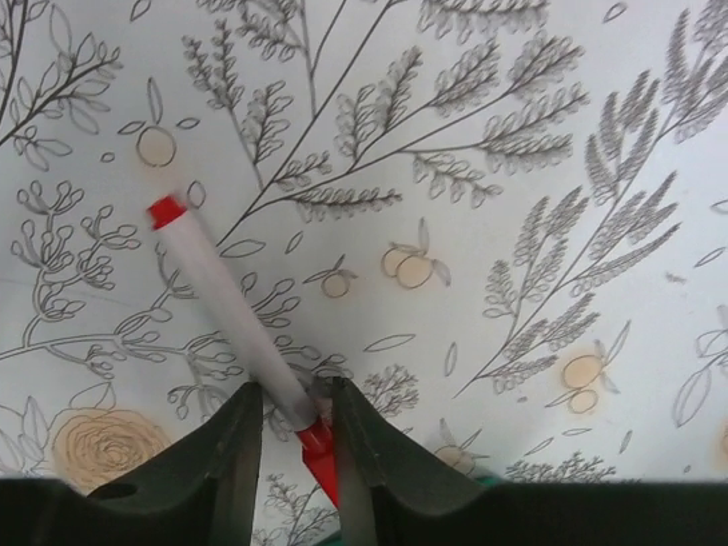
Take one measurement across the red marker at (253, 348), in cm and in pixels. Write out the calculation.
Real span ≈ 1.1 cm
Edge pixels: (239, 358), (270, 338)
Span in the image = sqrt((270 - 239)^2 + (358 - 338)^2) = 37 px
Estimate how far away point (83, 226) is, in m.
0.130
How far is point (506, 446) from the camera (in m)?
0.162
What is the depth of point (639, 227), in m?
0.129
